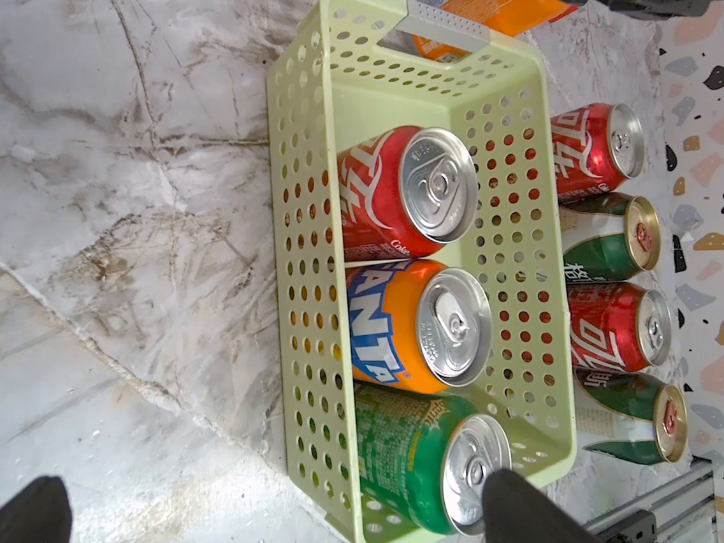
- Checking: how far is pixel (x=504, y=18) from pixel (x=359, y=542) in inches? Just the number.
= 12.5
- How far from the camera would you say pixel (x=359, y=542) is in inches? Just the number.
= 8.6
- Is pixel (x=615, y=468) or is pixel (x=598, y=245) the farther one from the camera?
= pixel (x=615, y=468)
- Who is nearer to the camera, pixel (x=504, y=18) or pixel (x=57, y=308)?
= pixel (x=57, y=308)
- Where along the depth axis is pixel (x=470, y=105), counting from the camera in inches? Just the number.
= 15.7
